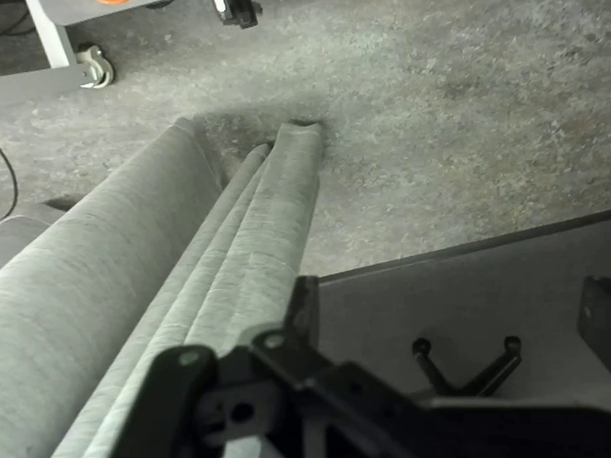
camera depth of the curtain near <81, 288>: 62 cm
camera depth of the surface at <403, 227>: 163 cm
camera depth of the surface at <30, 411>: 48 cm
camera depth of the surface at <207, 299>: 49 cm
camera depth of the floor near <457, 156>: 151 cm
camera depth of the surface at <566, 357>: 171 cm
